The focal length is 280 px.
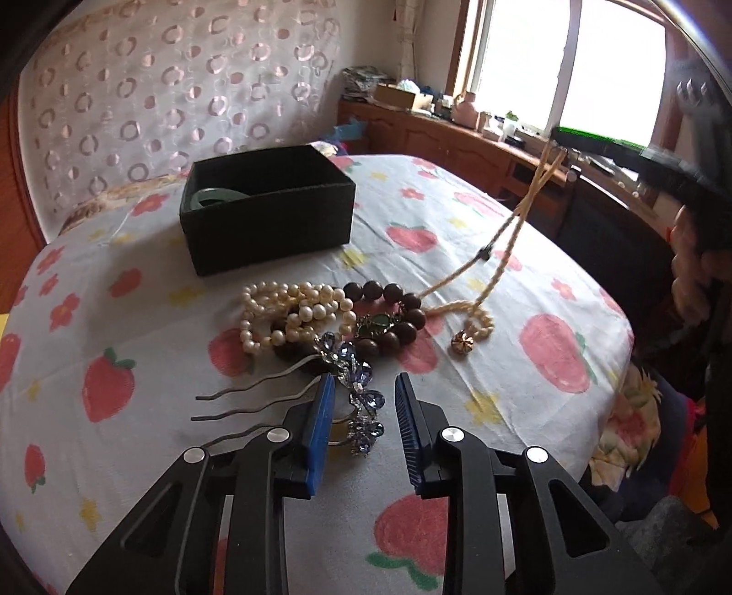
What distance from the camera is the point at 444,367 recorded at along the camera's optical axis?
0.539 feet

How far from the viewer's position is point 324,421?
89mm

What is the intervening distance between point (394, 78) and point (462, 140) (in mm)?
1031

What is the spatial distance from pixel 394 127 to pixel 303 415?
1887 millimetres

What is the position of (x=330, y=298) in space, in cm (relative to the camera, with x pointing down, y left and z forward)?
(-0.8, 1.9, 15.8)

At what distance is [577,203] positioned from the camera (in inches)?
21.70

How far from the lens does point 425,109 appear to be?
144.7 centimetres

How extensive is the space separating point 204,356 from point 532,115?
197.9 centimetres

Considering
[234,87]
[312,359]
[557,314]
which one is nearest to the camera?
[312,359]

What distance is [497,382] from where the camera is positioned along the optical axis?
0.526 ft

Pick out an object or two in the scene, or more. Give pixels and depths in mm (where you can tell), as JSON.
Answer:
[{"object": "blue crystal hair comb", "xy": [352, 389], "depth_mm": 129}, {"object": "strawberry-print cloth", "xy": [558, 348], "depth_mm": 186}, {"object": "black box", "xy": [268, 208], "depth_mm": 174}, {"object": "cream cord necklace", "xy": [502, 264]}, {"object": "green bangle", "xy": [215, 196]}]

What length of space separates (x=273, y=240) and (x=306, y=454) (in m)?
0.165

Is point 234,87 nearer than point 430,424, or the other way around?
point 430,424

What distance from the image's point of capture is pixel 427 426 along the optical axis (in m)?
0.080

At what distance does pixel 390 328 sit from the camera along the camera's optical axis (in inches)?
6.42

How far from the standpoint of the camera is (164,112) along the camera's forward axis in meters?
1.102

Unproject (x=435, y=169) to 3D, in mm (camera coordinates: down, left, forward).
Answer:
(-246, -122, 432)

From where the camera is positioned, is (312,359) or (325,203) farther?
(325,203)
